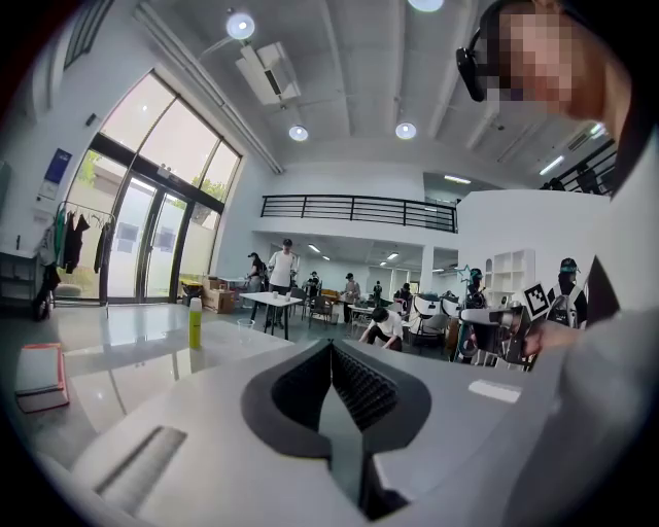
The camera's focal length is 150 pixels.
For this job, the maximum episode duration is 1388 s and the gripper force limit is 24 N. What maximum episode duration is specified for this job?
The maximum episode duration specified is 1388 s.
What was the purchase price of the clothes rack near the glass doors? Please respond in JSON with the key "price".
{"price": "cannot be determined from the photo"}
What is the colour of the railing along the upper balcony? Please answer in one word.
Black
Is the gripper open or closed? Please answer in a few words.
The gripper is partly open.
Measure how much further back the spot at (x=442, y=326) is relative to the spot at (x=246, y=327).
1.56 m.
